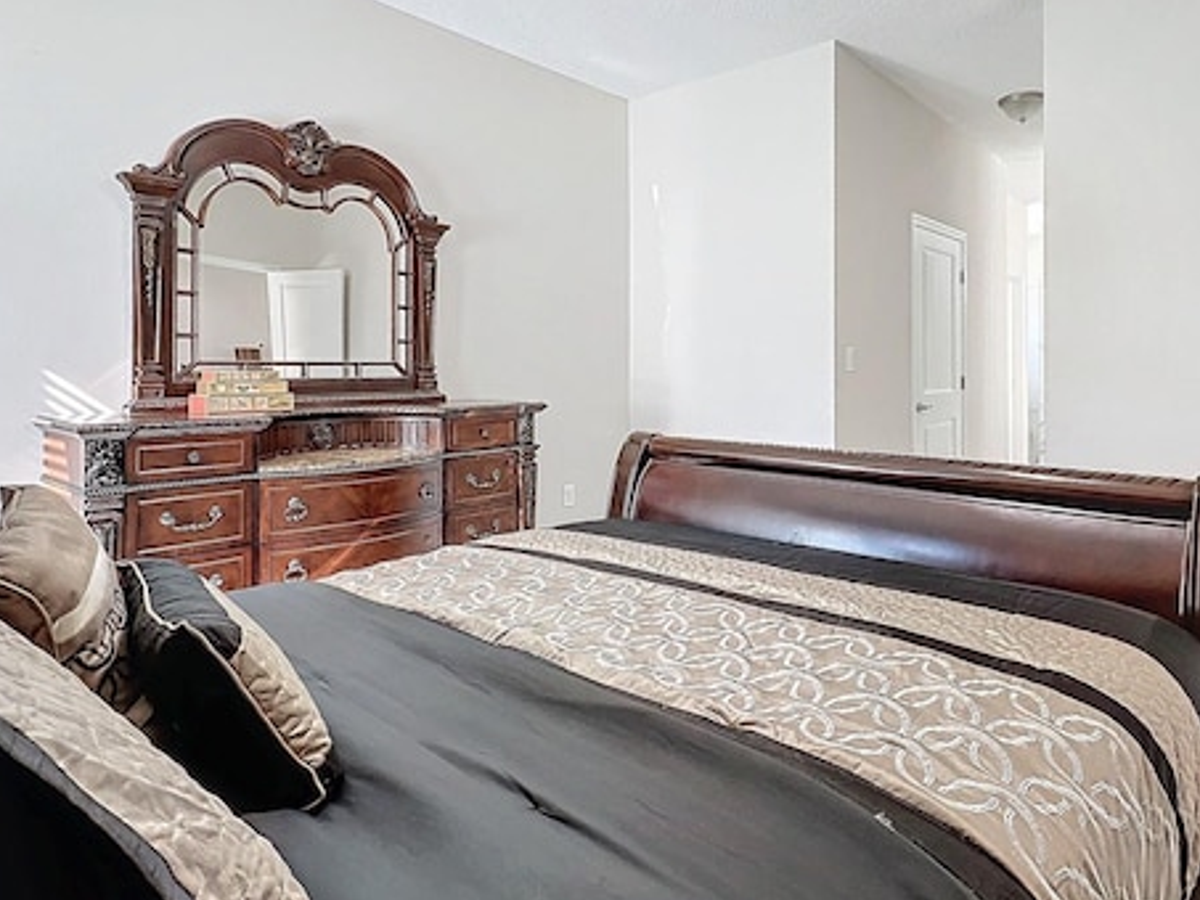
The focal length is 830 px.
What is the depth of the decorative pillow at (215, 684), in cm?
81.7
